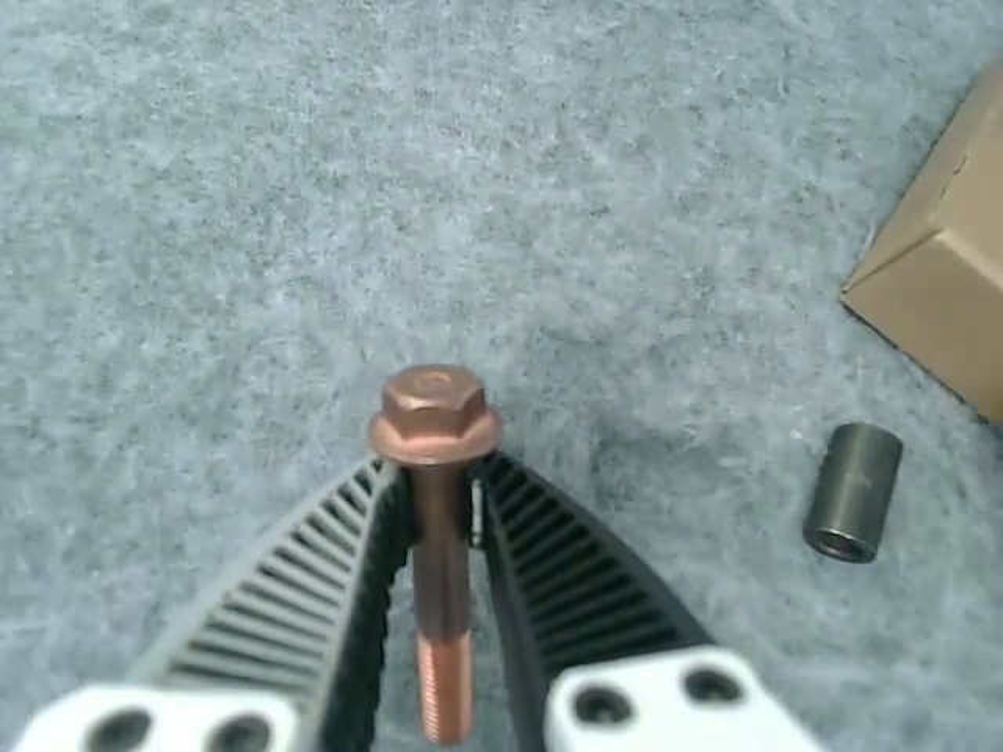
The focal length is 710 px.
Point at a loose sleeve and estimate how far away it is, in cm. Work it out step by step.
Location: (851, 491)
Edge pixels: (834, 558), (872, 426)
Size in the image = sqrt((872 - 834)**2 + (558 - 426)**2) = 137 px
Real size ~ 3.9 cm
Depth = focal length * real size / size in the image = 710 * 3.9 / 137 = 20.2 cm
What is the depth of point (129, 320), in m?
0.19
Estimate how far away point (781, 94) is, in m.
0.26
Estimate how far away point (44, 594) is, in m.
0.16
